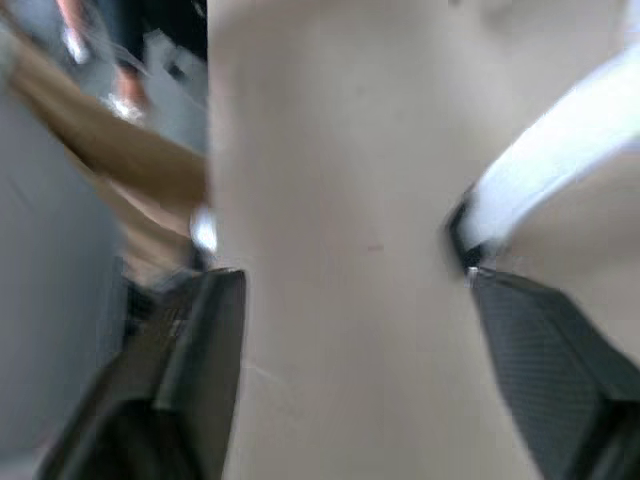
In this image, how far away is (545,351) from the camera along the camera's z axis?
2.70 inches

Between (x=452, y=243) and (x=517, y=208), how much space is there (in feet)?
0.069

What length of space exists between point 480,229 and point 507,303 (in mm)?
26

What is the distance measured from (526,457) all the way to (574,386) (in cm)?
2.6

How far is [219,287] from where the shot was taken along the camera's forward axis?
77 millimetres

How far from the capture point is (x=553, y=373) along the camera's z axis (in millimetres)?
67

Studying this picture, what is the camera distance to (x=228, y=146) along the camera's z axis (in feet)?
0.632

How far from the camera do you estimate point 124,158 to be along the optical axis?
88.2 cm

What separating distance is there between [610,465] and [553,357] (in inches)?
0.69

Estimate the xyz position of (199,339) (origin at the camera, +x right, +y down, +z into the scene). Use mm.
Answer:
(-20, 16, 64)

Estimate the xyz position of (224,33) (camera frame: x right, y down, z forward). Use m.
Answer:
(-0.059, -0.127, 0.237)

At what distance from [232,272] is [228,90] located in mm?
159

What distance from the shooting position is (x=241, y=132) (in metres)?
0.193

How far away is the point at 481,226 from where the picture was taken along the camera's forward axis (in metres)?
0.101

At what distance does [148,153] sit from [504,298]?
3.130 feet

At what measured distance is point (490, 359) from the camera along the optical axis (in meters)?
0.087

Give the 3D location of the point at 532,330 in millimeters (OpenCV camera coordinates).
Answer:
(39, 16, 72)

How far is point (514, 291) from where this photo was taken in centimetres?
7.9
